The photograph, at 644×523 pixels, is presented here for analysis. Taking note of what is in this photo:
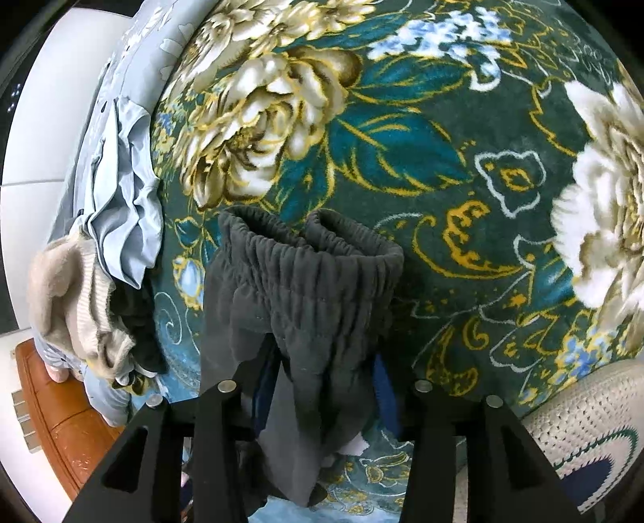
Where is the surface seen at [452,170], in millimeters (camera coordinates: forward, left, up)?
(130, -82, 66)

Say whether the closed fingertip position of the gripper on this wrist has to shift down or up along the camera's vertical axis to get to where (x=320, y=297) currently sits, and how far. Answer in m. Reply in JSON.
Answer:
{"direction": "up", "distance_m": 0.028}

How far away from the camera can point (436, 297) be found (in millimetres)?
148

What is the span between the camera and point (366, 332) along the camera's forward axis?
10.4cm

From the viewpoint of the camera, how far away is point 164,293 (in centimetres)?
30.0

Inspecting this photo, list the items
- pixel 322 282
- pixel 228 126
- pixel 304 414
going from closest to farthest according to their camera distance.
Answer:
pixel 322 282 < pixel 304 414 < pixel 228 126

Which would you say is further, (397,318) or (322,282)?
(397,318)

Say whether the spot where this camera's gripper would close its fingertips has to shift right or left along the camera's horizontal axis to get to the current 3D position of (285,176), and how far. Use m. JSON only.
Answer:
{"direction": "left", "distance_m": 0.030}

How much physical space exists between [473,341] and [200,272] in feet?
0.867

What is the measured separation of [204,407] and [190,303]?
238 millimetres

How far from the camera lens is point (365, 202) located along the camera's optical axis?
0.159 metres

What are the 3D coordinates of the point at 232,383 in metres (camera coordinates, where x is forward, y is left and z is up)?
(0.078, 0.031, -0.038)

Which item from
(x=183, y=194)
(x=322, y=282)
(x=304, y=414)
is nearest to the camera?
(x=322, y=282)

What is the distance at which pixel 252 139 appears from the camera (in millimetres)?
192

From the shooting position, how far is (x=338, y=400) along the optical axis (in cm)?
12.0

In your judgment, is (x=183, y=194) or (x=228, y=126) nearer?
(x=228, y=126)

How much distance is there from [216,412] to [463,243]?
0.154 m

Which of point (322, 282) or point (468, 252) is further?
point (468, 252)

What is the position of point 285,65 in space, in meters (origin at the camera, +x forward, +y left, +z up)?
(0.166, 0.033, 0.195)

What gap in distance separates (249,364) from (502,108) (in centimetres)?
21.2

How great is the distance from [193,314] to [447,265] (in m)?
0.273

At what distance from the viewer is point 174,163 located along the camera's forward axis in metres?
0.250

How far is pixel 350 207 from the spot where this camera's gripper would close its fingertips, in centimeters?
9.3

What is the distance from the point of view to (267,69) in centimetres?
17.5

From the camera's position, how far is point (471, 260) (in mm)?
135

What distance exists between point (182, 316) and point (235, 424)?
0.269 meters

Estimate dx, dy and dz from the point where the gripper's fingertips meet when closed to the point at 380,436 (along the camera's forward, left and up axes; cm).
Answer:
(5.5, -5.2, -10.7)
